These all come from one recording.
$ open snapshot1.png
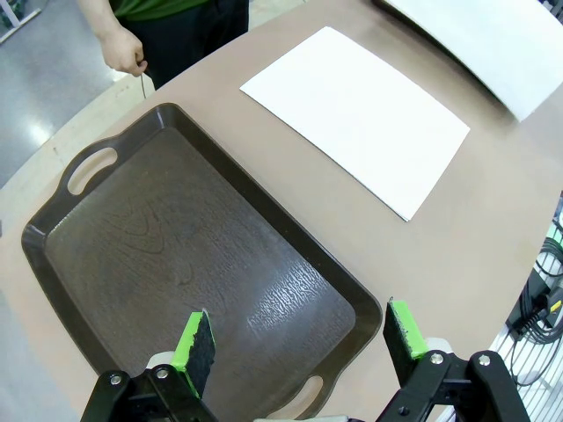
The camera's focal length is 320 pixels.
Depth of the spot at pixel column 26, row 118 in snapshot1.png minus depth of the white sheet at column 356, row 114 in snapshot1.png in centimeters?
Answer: The gap is 95.6cm.
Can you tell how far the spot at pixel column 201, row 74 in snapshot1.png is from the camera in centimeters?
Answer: Roughly 43.8cm from the viewpoint.
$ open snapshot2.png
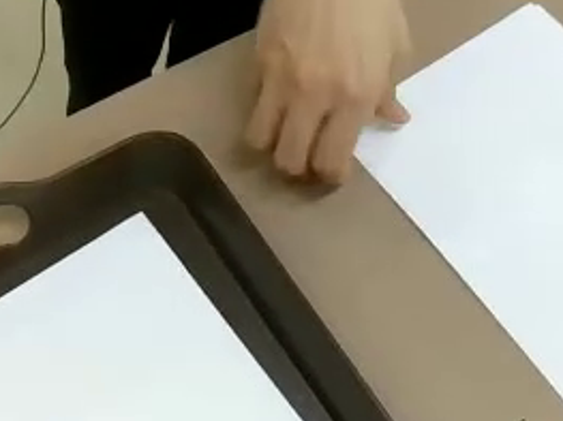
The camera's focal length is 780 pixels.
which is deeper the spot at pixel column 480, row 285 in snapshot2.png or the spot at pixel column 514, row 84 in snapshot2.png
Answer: The more distant is the spot at pixel column 514, row 84 in snapshot2.png.
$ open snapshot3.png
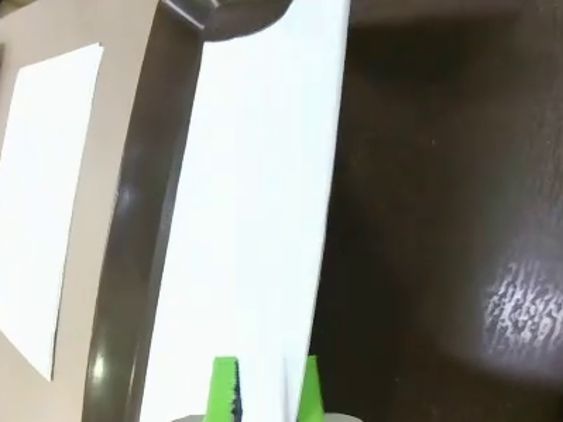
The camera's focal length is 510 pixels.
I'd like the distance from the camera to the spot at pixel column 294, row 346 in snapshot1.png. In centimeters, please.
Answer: That's 33.0cm.
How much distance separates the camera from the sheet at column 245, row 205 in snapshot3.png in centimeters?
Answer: Around 26.0cm.
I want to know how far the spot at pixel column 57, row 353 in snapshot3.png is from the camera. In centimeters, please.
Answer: Approximately 39.8cm.
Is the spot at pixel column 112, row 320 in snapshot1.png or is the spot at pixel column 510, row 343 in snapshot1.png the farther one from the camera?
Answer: The spot at pixel column 510, row 343 in snapshot1.png is the farther one.
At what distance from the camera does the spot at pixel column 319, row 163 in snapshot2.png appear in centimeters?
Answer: The spot at pixel column 319, row 163 in snapshot2.png sits about 45.2cm away.
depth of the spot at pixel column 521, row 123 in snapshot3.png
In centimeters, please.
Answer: It's 17.3cm away.
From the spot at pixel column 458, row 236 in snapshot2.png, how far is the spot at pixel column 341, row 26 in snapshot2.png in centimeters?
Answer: roughly 14.7cm
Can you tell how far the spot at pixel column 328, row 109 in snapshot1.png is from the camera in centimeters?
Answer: It's roughly 42.9cm from the lens.
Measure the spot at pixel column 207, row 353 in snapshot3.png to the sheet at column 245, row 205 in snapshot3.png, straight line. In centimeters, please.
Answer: Estimated: 8.4cm.
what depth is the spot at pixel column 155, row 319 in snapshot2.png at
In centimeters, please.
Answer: Depth: 41.4cm.
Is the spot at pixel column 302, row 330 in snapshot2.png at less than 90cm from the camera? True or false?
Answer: true
